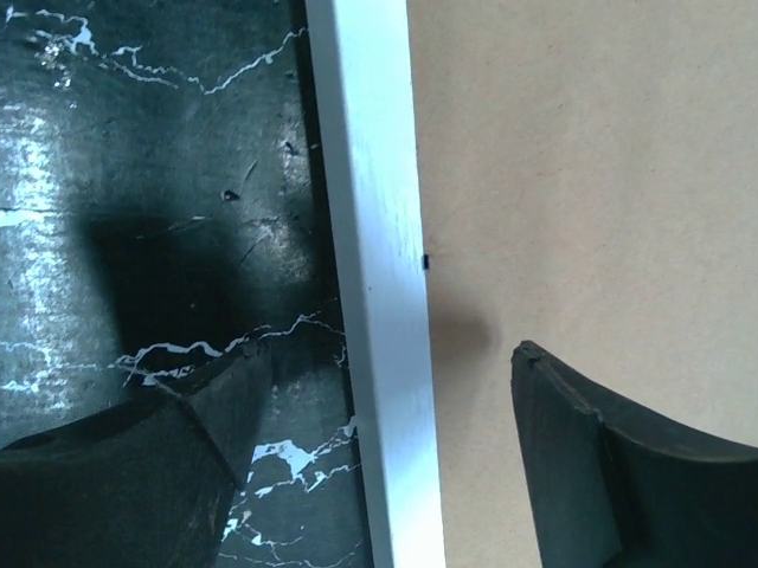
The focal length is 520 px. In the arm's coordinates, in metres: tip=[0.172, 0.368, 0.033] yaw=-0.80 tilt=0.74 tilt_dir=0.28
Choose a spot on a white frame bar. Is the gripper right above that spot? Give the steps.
White frame bar: at (359, 32)
Spot straight below the gripper: (387, 349)
Gap right in the picture: about -0.008 m
Gap up in the picture: about 0.082 m
Picture right, in the arm's axes = (cos(yaw), sin(yaw)) = (cos(-0.80), sin(-0.80)) = (0.697, -0.717)
Picture up, in the arm's axes = (-sin(yaw), cos(yaw)) = (0.717, 0.697)
Move = gap right * picture right + gap up * picture up = -0.008 * (0.697, -0.717) + 0.082 * (0.717, 0.697) = (0.053, 0.063) m
New position = tip + move = (0.172, 0.368) + (0.053, 0.063) = (0.225, 0.431) m
Distance to move = sqrt(0.053^2 + 0.063^2) = 0.082 m
Lined up (within 0.02 m)? 0.082 >= 0.02, so no
